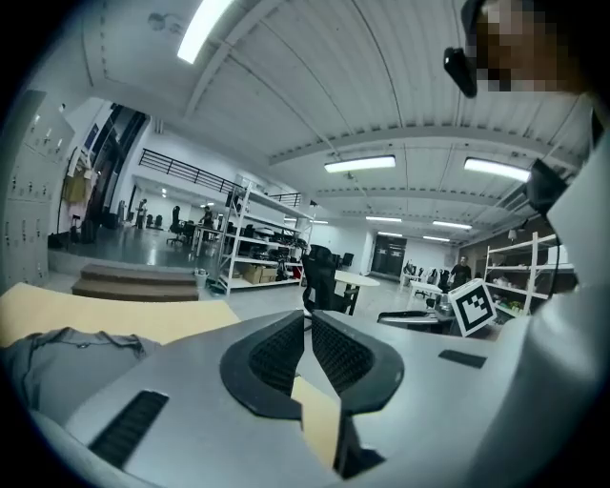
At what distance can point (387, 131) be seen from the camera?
1527 mm

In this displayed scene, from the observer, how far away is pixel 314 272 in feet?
5.05

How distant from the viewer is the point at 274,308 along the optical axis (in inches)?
86.04

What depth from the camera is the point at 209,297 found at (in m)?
1.87

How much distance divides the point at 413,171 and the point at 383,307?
3054 millimetres

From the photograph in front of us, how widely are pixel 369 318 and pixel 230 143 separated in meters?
4.25

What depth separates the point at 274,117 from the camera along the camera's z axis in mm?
1751

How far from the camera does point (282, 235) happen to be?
314.2 centimetres

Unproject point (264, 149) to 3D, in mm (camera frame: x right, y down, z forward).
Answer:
(-910, -1940, 2635)

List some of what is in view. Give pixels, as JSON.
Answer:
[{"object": "garment", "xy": [67, 351]}]

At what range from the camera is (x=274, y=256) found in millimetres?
2962

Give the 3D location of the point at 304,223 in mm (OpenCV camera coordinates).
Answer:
(-101, -515, 3970)

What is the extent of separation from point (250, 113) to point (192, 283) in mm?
2818

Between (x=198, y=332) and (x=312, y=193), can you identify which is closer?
(x=198, y=332)

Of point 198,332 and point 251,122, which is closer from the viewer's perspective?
point 198,332

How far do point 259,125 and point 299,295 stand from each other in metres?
3.31

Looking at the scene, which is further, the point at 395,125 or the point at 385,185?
the point at 385,185

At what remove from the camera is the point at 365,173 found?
2.83 meters
